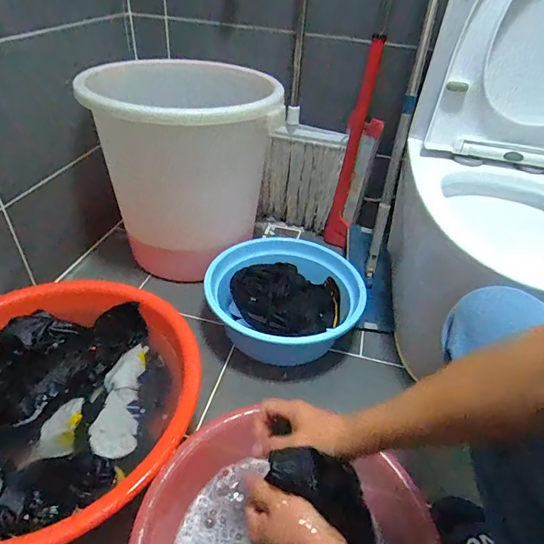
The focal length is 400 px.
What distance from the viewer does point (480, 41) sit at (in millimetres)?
931

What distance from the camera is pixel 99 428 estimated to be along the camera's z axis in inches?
26.29

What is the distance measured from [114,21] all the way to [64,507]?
1.304m

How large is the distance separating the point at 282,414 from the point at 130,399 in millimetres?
354

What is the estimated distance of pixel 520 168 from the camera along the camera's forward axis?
915mm

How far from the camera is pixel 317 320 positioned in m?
0.993

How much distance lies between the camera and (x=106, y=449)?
63.7 cm

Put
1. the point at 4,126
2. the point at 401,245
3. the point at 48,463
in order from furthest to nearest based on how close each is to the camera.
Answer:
the point at 401,245 > the point at 4,126 > the point at 48,463

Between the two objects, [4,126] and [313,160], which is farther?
[313,160]

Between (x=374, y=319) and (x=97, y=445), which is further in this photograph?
(x=374, y=319)

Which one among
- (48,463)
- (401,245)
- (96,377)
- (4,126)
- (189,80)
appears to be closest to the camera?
(48,463)

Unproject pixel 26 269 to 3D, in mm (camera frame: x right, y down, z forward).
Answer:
(-605, -6, 987)

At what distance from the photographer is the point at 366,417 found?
452 millimetres

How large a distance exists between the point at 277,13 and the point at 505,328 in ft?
3.445

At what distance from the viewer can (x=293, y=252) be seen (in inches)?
43.24

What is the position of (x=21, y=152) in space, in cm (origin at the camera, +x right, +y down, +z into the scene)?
(-56.7, -27.1, 90.5)

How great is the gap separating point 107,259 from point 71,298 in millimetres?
382

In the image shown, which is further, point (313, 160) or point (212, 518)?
point (313, 160)

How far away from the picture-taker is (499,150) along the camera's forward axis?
89.7cm

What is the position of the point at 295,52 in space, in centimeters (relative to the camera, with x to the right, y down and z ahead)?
(6.8, -64.1, 117.0)

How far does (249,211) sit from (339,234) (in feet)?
1.090

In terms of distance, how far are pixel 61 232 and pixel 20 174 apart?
0.211m

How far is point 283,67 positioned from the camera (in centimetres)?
122.6
